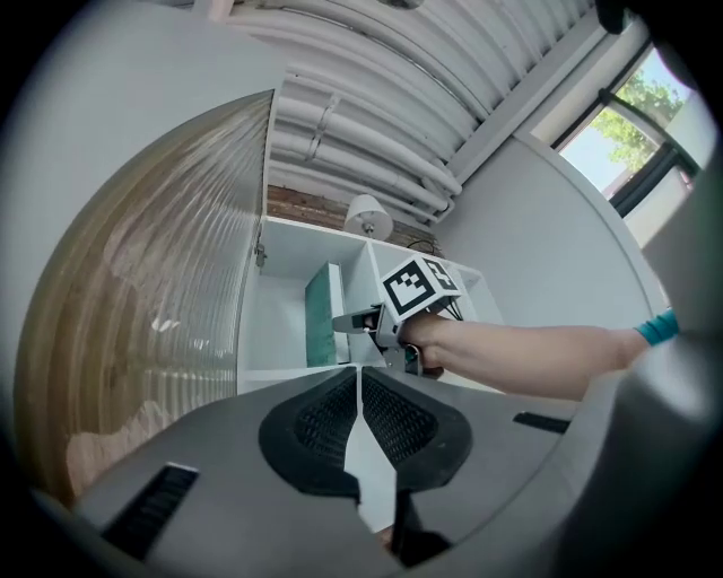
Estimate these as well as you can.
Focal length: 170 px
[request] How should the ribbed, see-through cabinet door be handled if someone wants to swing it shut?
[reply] Push it gently by its frame and keep the grippers and arm clear of the opening first.
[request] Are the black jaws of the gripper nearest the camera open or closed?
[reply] Closed, or very nearly so
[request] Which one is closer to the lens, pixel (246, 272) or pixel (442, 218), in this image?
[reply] Pixel (246, 272).
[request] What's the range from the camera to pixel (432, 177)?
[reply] Roughly 903 mm.
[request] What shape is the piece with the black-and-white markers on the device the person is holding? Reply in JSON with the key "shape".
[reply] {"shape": "cube"}
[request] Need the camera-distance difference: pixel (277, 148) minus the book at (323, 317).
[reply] Roughly 242 mm.
